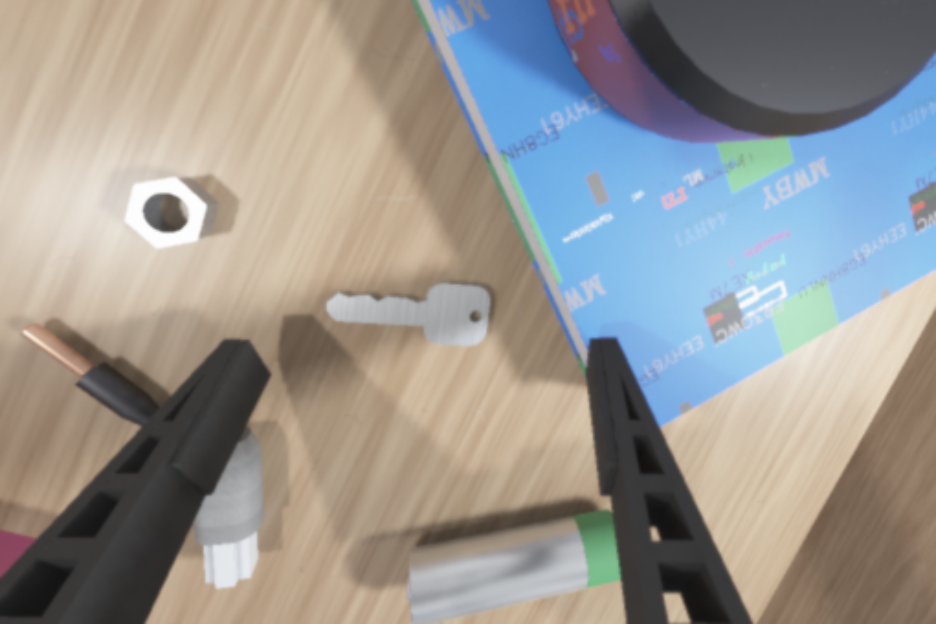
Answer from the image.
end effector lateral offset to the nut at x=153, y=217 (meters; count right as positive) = -0.070
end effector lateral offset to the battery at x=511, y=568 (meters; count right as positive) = 0.023
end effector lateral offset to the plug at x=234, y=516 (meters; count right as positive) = -0.054
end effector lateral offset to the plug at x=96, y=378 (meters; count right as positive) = -0.085
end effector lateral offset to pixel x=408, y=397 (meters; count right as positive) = -0.010
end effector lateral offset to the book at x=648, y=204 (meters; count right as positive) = 0.059
